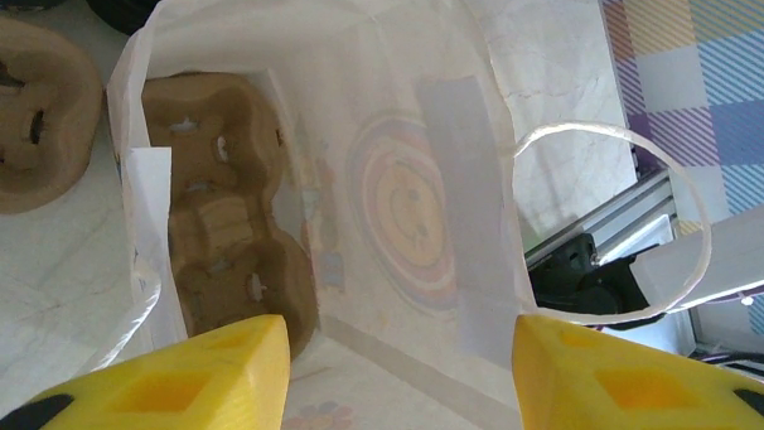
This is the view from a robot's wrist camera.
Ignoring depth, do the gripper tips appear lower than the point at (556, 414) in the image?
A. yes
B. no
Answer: B
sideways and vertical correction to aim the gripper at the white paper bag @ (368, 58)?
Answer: 1.4 cm to the left and 0.5 cm up
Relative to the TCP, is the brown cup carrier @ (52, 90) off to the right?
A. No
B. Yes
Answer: A
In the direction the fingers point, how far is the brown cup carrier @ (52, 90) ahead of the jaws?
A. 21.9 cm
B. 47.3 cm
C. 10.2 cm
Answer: A
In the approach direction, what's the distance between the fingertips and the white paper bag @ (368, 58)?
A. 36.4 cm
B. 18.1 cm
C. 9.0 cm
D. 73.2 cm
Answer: B
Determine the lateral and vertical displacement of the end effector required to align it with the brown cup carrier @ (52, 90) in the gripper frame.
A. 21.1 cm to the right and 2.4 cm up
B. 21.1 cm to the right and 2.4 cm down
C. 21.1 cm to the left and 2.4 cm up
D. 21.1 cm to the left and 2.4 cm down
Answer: D
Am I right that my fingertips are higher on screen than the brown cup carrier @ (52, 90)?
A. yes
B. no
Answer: B
